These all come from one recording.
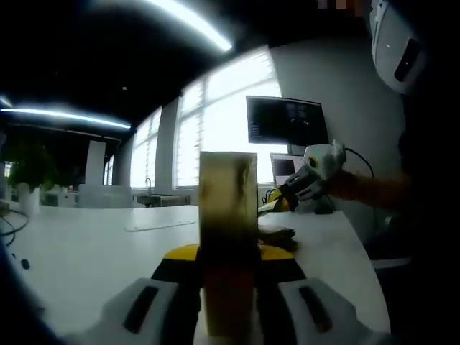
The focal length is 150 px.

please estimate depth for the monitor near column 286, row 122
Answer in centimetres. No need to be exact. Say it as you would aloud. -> ninety-five centimetres
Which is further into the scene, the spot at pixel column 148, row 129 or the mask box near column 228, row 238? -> the spot at pixel column 148, row 129
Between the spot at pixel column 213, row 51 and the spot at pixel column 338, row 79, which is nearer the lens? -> the spot at pixel column 338, row 79
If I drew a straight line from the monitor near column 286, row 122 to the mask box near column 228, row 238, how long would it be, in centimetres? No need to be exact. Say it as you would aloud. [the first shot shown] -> one hundred three centimetres
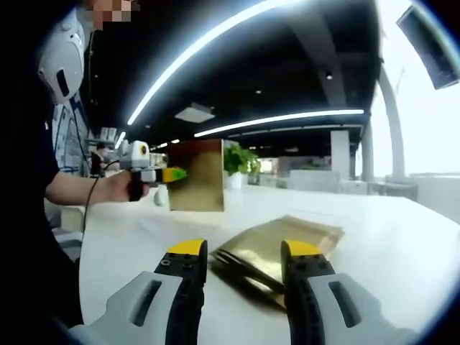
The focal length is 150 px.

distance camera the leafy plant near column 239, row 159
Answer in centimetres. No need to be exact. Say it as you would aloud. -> ninety-nine centimetres
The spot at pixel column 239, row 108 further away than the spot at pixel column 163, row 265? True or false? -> true
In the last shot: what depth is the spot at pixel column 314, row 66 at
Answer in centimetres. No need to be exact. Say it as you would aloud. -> two hundred ten centimetres
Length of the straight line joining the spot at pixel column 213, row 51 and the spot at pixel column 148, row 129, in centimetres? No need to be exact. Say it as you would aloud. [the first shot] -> two hundred forty-nine centimetres
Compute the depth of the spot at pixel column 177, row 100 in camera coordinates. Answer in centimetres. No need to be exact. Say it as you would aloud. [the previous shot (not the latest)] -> two hundred fifty-two centimetres
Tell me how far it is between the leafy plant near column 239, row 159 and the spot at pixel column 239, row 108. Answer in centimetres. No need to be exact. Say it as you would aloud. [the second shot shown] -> three hundred fifty-five centimetres
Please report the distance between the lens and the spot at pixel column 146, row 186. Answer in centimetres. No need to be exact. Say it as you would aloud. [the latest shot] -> twenty-nine centimetres
